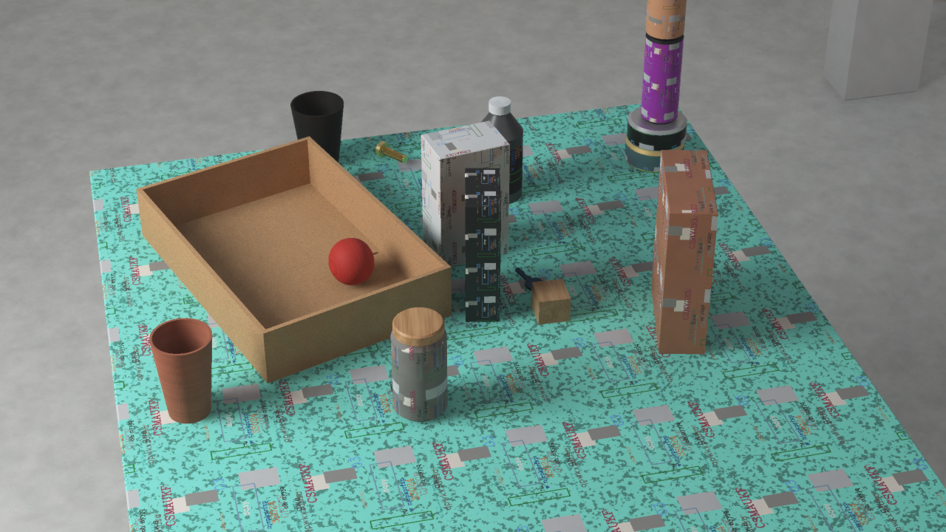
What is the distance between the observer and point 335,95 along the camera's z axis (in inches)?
95.89

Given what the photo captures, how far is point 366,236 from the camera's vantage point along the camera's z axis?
2298mm

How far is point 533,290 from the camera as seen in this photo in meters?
2.152

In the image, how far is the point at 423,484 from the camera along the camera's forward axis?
6.221 ft

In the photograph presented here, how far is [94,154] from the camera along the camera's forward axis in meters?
3.901

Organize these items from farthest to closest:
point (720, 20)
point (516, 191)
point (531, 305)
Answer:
1. point (720, 20)
2. point (516, 191)
3. point (531, 305)

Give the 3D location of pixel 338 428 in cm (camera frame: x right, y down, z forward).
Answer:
(-15.7, 19.0, 197.5)

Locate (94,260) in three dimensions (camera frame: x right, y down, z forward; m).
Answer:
(-0.790, -0.012, 3.548)

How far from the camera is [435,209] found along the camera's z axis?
7.241ft

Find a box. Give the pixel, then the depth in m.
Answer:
(450, 184), 2.173 m

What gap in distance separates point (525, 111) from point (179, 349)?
218.2 centimetres

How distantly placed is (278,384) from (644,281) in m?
0.507

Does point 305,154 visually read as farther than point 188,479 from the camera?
Yes

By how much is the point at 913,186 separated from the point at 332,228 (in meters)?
1.885

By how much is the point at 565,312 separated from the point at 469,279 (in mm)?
130

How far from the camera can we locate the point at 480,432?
196.9cm

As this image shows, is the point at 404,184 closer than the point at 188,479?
No

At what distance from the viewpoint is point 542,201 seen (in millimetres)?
2380
